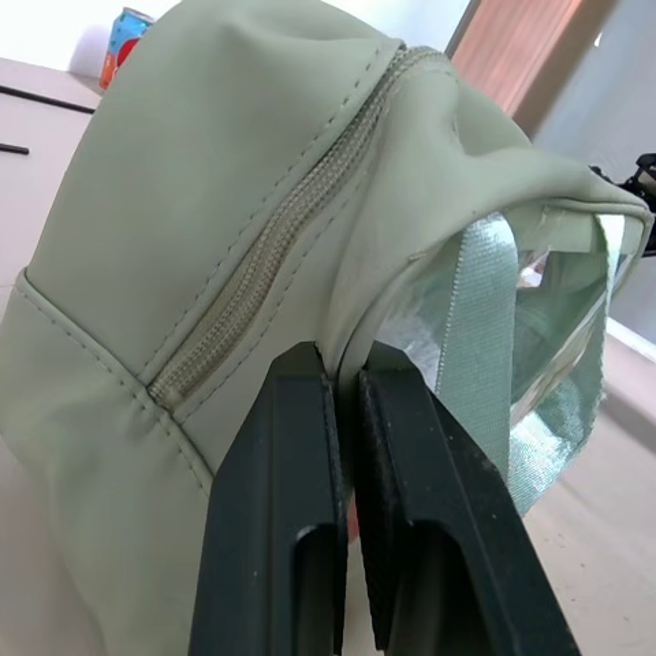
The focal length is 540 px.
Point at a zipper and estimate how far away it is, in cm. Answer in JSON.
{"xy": [227, 320], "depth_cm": 11.3}
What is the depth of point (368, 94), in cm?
10.7
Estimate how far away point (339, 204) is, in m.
0.10
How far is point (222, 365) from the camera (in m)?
0.11
